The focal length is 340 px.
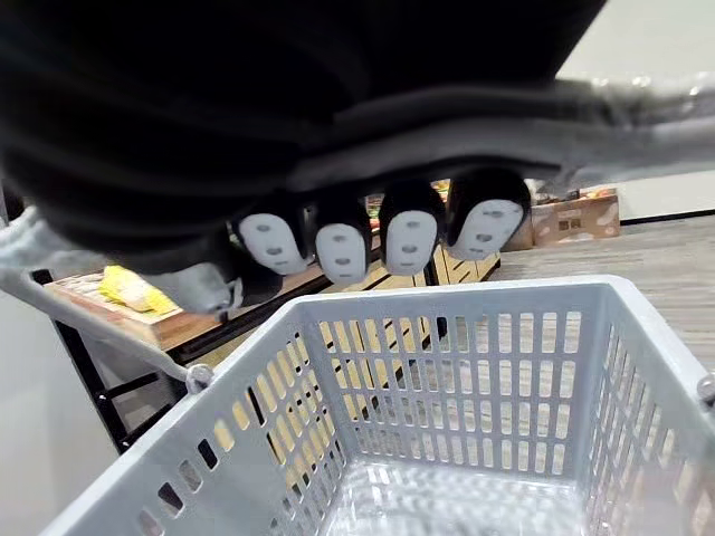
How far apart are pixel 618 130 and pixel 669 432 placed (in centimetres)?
12.4

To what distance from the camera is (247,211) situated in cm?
7.2

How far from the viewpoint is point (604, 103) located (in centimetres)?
6.2

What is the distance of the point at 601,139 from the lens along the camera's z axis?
6.4 cm

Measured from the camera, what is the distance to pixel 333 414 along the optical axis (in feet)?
1.093

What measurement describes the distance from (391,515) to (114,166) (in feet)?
1.176

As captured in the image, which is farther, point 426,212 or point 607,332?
point 607,332

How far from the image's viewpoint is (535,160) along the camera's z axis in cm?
6.8

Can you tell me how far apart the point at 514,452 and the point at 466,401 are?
0.196 ft

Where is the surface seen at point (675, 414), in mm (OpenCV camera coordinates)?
(116, 47, 117)

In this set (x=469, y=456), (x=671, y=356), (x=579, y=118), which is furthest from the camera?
(x=469, y=456)

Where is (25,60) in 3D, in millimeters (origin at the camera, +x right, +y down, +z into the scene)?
(-42, -29, 43)

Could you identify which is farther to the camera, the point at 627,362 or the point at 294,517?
the point at 294,517

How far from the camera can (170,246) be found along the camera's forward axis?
0.072 metres

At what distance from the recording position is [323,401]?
335mm

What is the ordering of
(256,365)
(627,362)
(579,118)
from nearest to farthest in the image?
(579,118) < (627,362) < (256,365)

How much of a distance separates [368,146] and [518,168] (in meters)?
0.032

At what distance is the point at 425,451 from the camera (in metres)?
0.338

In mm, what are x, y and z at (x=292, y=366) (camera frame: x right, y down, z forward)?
(-46, 70, 277)

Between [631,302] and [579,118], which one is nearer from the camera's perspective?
[579,118]

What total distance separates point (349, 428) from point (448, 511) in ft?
0.360

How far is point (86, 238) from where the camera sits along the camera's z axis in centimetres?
6.6

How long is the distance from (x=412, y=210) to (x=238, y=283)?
0.050 m
